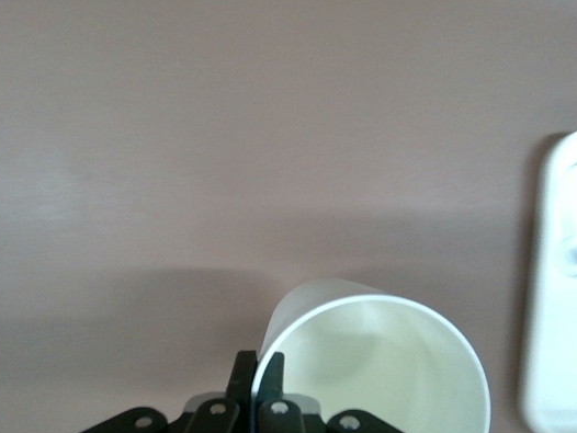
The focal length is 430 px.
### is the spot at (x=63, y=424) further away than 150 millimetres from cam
yes

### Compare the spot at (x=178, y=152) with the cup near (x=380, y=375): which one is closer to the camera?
the cup near (x=380, y=375)

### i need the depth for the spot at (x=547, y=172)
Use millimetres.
294 millimetres

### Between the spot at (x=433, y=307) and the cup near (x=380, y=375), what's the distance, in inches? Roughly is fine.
4 inches

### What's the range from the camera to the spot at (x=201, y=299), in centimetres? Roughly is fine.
26 centimetres

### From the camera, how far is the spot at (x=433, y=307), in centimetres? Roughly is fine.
29 centimetres

